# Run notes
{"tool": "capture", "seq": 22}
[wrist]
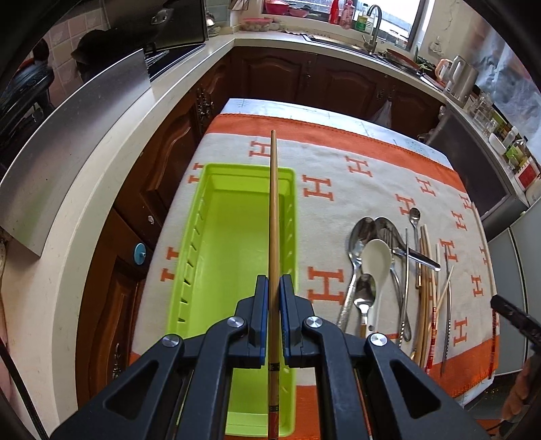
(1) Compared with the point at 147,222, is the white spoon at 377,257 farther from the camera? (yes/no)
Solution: No.
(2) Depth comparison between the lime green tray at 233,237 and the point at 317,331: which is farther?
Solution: The lime green tray at 233,237.
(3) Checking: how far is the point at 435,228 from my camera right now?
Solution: 29.6 centimetres.
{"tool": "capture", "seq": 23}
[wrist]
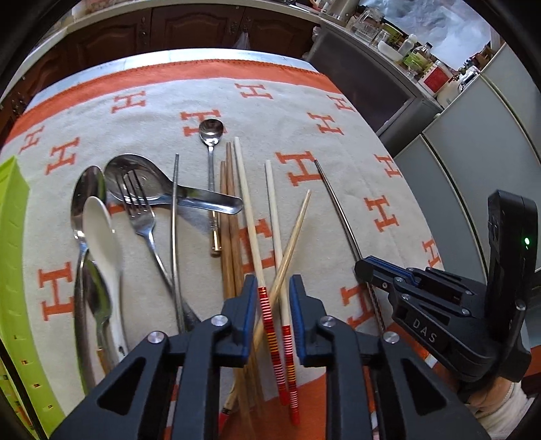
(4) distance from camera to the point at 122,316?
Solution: 11.2 centimetres.
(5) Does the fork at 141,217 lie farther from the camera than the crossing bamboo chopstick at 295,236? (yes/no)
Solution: No.
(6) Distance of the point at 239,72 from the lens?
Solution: 26.5 centimetres.
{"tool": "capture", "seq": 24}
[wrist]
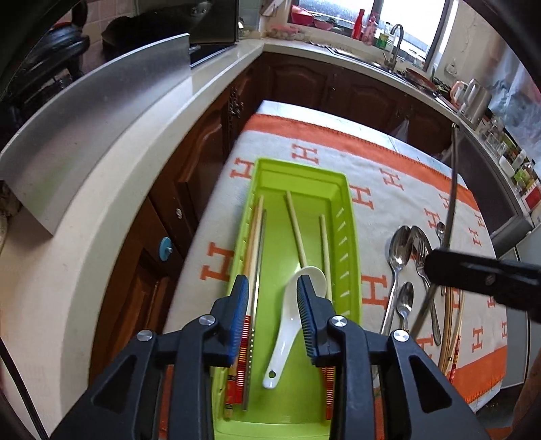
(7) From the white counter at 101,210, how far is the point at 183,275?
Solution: 11.2 centimetres.
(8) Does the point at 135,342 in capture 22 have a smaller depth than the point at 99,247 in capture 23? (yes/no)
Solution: No.
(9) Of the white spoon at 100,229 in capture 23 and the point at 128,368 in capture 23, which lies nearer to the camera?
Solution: The point at 128,368 in capture 23.
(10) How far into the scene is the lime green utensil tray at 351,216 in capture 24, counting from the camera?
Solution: 21.5 centimetres.
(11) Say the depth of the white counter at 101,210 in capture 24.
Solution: 12.3 centimetres.
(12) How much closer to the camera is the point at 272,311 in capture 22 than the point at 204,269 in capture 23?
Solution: 4.2 centimetres.
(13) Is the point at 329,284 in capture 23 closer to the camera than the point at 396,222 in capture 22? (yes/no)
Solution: Yes.
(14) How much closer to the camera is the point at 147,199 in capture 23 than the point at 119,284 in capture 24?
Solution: 3.1 centimetres.
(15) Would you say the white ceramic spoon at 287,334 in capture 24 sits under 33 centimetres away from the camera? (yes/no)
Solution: Yes.
